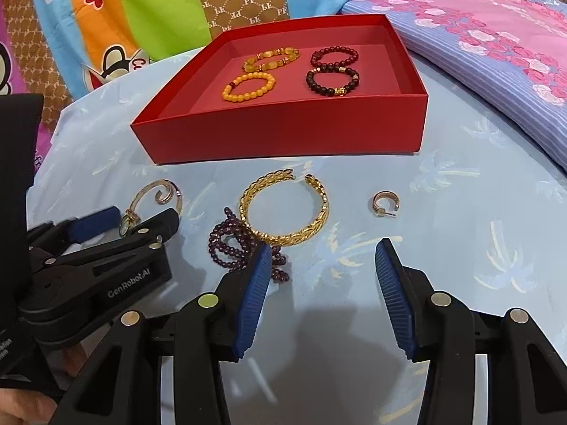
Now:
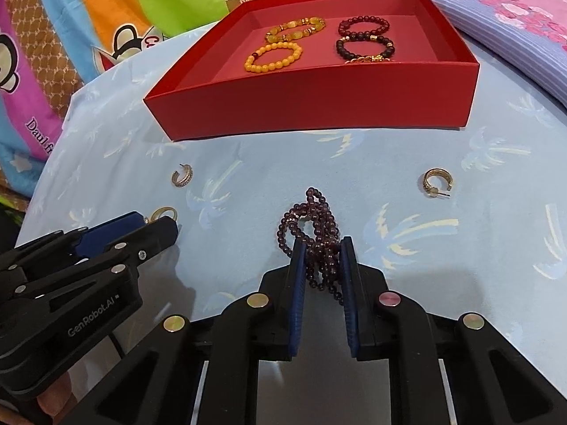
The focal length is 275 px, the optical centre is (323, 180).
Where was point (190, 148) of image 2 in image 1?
[171, 171]
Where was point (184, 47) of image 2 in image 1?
[168, 74]
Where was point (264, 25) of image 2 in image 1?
[243, 54]
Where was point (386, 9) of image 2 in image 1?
[357, 39]
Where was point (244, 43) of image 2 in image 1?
[223, 71]
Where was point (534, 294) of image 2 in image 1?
[475, 302]
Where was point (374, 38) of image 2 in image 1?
[342, 70]
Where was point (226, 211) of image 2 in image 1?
[201, 227]
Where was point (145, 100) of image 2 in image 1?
[132, 126]
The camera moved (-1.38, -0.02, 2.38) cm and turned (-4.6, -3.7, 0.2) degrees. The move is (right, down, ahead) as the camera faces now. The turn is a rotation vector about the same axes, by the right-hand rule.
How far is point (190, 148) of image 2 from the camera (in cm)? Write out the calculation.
In image 1: (171, 171)
Lens distortion: too large to triangulate
Estimated depth ≈ 20.5 cm
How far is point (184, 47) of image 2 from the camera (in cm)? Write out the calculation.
In image 1: (168, 74)
Lens distortion: too large to triangulate
Estimated depth ≈ 35.6 cm
